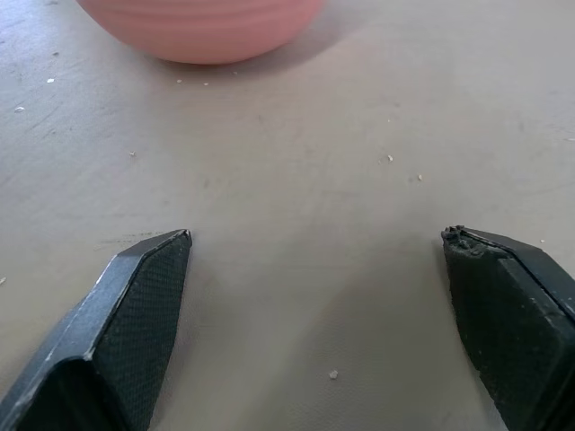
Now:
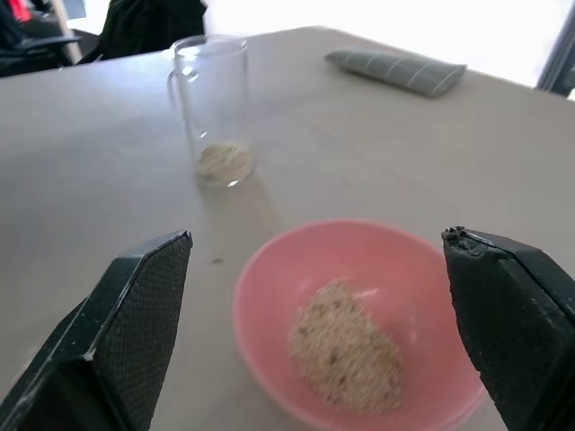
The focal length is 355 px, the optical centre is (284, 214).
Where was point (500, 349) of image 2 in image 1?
on the gripper
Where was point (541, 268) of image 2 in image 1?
on the gripper
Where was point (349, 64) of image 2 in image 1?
out of view
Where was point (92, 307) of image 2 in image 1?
on the gripper
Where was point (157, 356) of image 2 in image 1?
on the gripper
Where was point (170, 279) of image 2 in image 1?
on the gripper
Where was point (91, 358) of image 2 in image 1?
on the gripper
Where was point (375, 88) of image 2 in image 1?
out of view
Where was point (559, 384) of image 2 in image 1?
on the gripper
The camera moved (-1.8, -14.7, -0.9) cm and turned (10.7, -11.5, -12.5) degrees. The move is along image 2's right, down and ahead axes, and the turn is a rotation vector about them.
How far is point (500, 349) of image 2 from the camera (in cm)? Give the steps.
Match in image 1: it moves with the camera, so can't triangulate
Depth by eye ≈ 7.2 cm
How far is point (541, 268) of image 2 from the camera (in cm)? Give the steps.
Match in image 1: it moves with the camera, so can't triangulate
Depth by eye ≈ 6.9 cm
